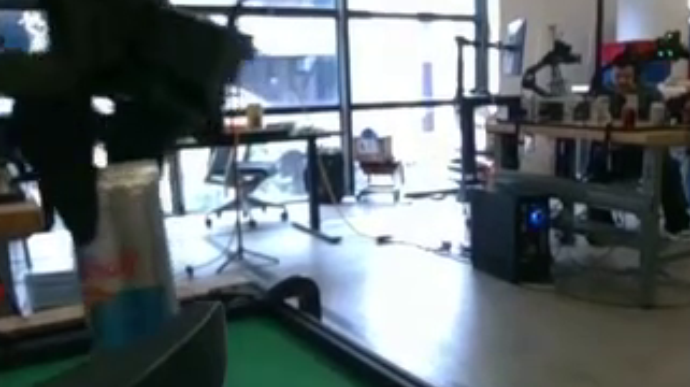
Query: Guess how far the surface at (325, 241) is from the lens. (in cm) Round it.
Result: 436 centimetres
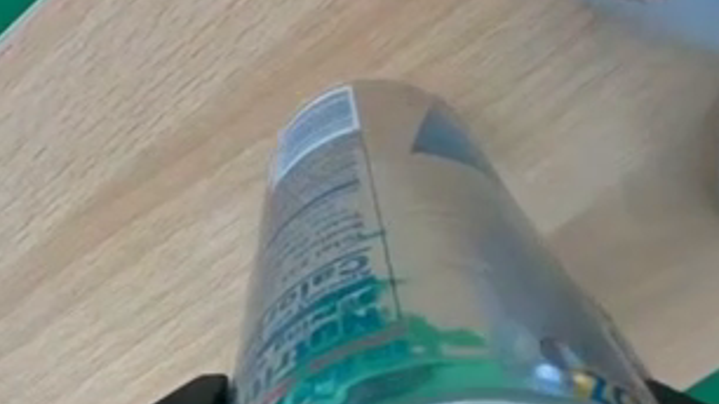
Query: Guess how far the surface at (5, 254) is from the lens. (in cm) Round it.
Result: 19 centimetres
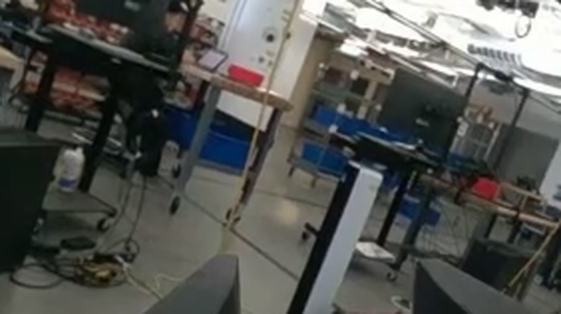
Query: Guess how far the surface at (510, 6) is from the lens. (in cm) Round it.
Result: 482 centimetres
